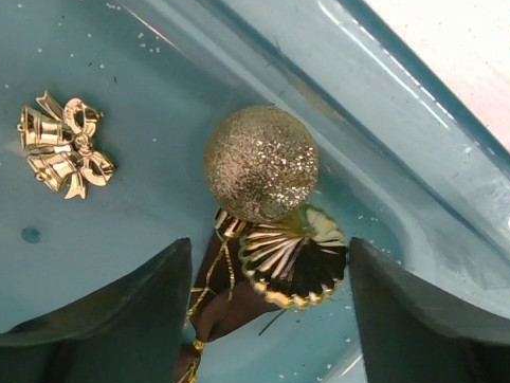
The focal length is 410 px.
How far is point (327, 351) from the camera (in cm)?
19.8
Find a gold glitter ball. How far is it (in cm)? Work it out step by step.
Position in the image: (262, 151)
Edge pixels: (213, 196), (307, 129)
Apparent size = sqrt((307 - 213)^2 + (196 - 129)^2) = 115 px
Actual size ≈ 3.7 cm
Depth = focal length * actual size / apparent size = 410 * 3.7 / 115 = 13.2 cm
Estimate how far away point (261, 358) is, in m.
0.197
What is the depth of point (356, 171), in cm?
16.1
